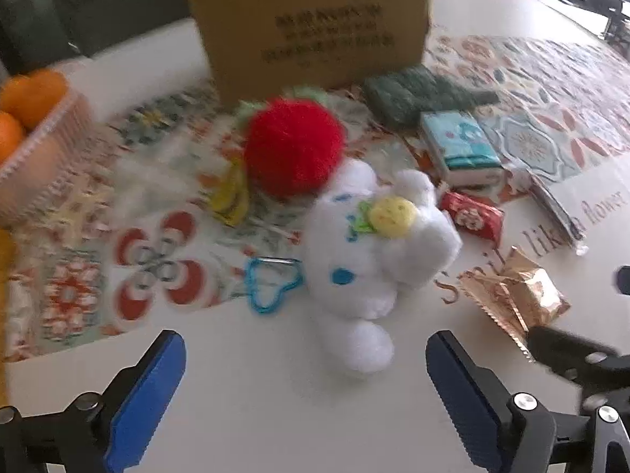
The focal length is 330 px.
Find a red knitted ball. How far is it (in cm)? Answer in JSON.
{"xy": [296, 144], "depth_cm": 21.2}
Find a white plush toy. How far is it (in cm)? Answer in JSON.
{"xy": [370, 241], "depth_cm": 17.3}
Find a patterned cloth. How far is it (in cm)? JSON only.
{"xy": [131, 243], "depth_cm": 25.1}
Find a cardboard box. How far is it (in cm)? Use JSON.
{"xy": [319, 12], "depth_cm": 24.3}
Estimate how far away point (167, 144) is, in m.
0.310
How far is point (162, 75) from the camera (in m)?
0.394
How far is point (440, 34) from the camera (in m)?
0.406
